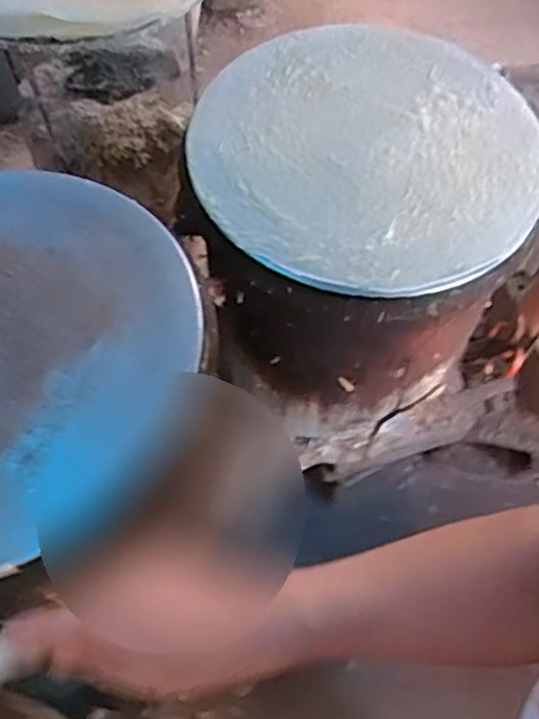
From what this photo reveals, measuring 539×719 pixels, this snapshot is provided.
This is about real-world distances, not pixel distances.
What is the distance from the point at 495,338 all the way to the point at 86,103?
73.6 cm

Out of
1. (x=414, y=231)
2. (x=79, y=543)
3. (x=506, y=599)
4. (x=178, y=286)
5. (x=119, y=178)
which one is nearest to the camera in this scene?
(x=506, y=599)

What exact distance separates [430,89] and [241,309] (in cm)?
32.5

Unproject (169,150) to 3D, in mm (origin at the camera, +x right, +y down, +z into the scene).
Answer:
(-159, -331, 1071)

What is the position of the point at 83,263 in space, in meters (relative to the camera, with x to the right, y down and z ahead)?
(-0.165, -0.086, 0.611)

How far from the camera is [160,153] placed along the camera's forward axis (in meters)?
1.07

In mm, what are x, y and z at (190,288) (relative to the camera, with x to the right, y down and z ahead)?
(-69, -62, 598)

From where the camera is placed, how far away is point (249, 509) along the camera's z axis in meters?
1.34

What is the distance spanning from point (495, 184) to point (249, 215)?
0.824ft

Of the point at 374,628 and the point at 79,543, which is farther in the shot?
the point at 79,543

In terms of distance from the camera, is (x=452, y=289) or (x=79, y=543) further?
(x=452, y=289)

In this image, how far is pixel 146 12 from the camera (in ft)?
2.73

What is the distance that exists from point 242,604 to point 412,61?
24.43 inches

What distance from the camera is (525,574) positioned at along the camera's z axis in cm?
39.7

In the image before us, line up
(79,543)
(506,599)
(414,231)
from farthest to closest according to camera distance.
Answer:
(414,231) → (79,543) → (506,599)

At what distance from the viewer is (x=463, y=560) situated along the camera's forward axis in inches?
15.94

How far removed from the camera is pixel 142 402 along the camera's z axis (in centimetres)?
56.1

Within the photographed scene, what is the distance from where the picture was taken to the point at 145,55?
1.05m

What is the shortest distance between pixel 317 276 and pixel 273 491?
0.79 meters

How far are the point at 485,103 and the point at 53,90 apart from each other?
682 millimetres

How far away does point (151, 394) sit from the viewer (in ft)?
1.85

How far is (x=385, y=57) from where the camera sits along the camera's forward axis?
77.5 centimetres
